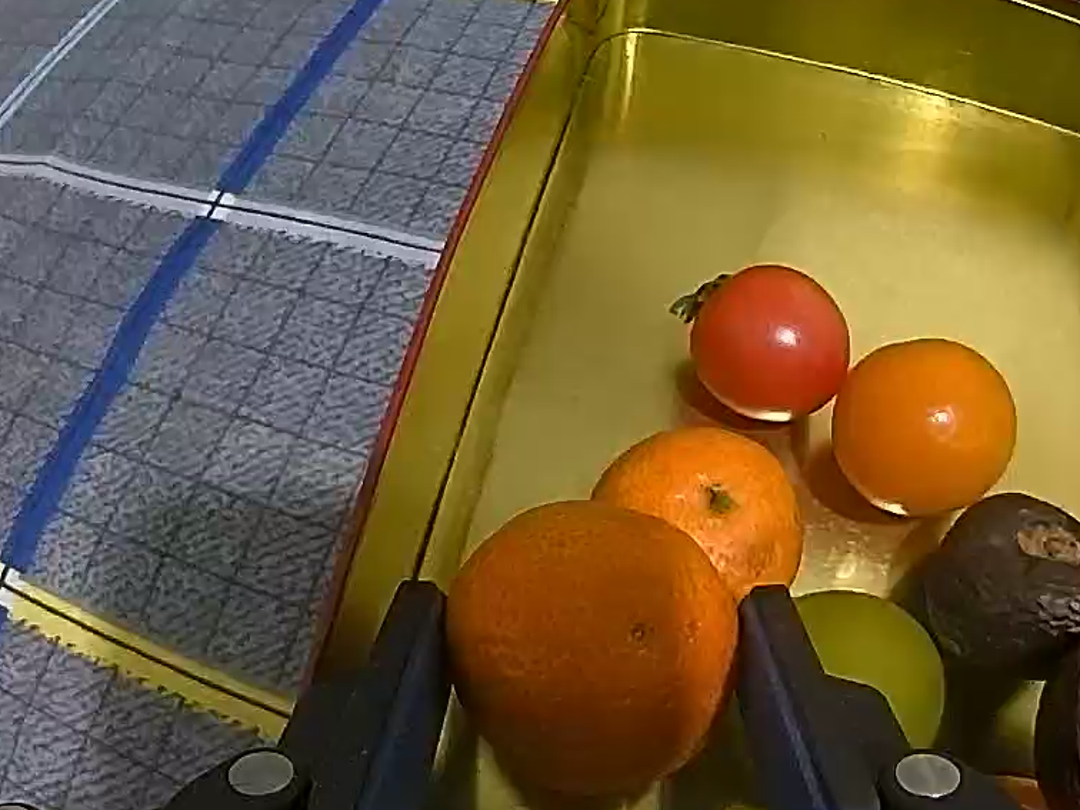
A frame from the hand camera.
Operator: In an upside-down mirrored copy of this picture, flipped only top to bottom, which half holds the smooth orange fruit at pixel (x=925, y=425): right or left?
Robot: right
Operator: Switching this landscape shot to portrait by rotating it 90 degrees to the right, is the smaller mandarin at pixel (x=703, y=506) above or below the smooth orange fruit at pixel (x=925, y=425)?
Robot: above
Operator: Viewed upside down, would the green fruit at pixel (x=877, y=657) look higher in the photo than the smaller mandarin at pixel (x=703, y=506)?
Robot: yes
Operator: Reading the objects left to right like words in a sentence, does the smaller mandarin at pixel (x=703, y=506) come after or before the green fruit at pixel (x=877, y=657)?
Robot: before
